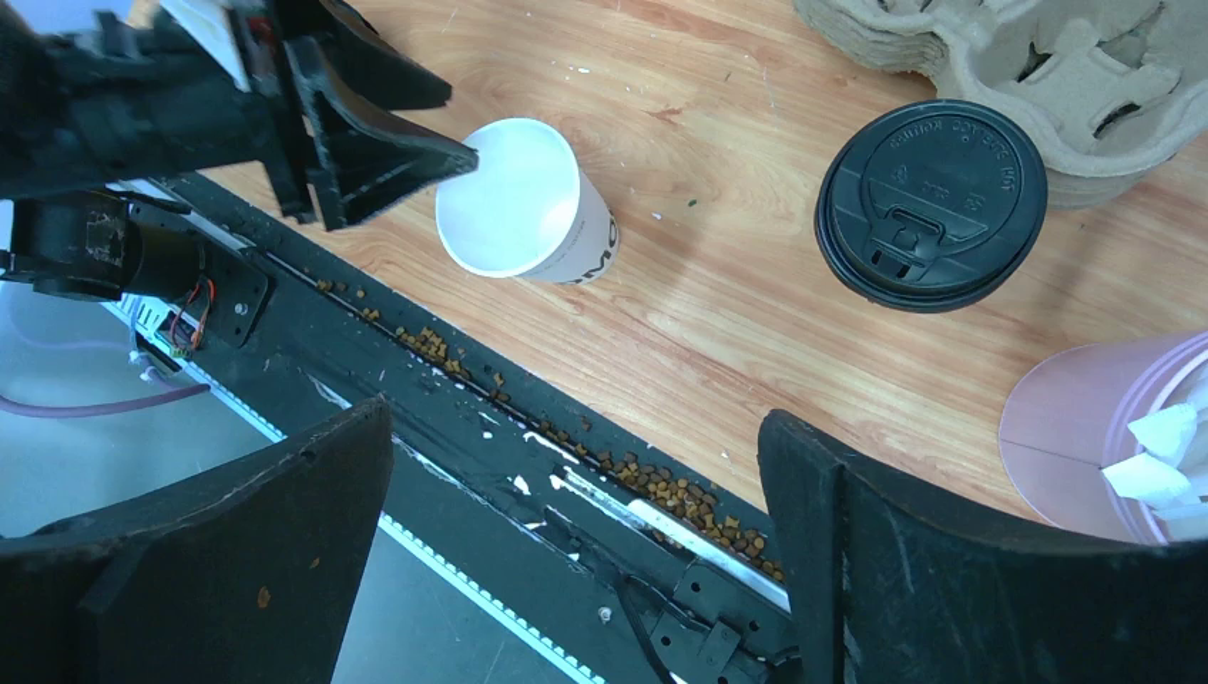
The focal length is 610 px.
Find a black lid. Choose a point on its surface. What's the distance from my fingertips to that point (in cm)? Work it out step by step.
Where the fingertips would meet: at (573, 412), depth ≈ 14.9 cm
Black lid: at (933, 198), depth ≈ 25.2 cm
Forward = object depth - fingertip depth = 25.2 - 14.9 = 10.3 cm
Right of the fingertips ≈ 14.5 cm
Down from the fingertips ≈ -7.6 cm
Total distance = √(forward² + right² + down²) = √(10.3² + 14.5² + (-7.6)²) = 19.3 cm
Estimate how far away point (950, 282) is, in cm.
24.3
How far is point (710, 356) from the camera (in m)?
0.397
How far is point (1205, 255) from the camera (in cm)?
31.4
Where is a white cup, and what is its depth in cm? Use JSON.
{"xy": [526, 224], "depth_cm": 34.5}
